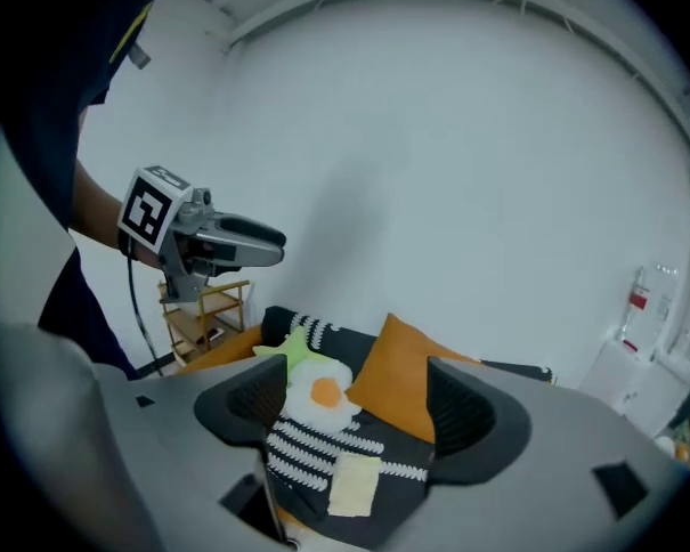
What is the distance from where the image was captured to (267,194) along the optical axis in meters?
0.935

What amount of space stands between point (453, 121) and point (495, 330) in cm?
98.1

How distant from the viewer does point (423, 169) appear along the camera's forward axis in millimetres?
626

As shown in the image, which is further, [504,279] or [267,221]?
[267,221]

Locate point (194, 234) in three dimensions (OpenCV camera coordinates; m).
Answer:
(-0.147, -0.039, 0.138)

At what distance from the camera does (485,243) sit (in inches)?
23.35

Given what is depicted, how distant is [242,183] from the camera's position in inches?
38.74

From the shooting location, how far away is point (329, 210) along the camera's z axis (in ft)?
2.693

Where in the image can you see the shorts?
(355, 486)

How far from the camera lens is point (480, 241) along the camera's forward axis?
1.965 ft

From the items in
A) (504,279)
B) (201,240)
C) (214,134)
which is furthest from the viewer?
(214,134)

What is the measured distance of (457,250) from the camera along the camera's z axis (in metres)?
0.644

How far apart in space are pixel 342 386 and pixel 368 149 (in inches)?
43.82

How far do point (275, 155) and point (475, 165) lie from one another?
104.3 cm

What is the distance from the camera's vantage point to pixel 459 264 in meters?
0.653

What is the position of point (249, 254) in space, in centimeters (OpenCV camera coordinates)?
(-9.6, -2.1, 16.2)

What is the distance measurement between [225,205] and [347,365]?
4.347ft
